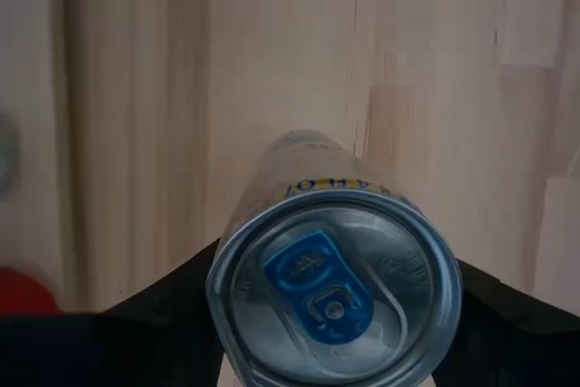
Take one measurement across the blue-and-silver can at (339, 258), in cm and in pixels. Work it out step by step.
Actual span ≈ 4.8 cm
Opposite edges: (215, 258), (453, 258)
Span in pixels = 453 − 215 = 238 px
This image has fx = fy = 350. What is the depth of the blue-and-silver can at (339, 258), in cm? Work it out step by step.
Distance from the camera = focal length × actual span / span in pixels = 350 × 4.8 / 238 = 7.1 cm
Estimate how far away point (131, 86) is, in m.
0.23
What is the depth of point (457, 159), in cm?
25.2
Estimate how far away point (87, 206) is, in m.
0.23
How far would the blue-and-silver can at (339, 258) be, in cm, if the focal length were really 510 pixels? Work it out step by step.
Distance from the camera = focal length × actual span / span in pixels = 510 × 4.8 / 238 = 10.3 cm
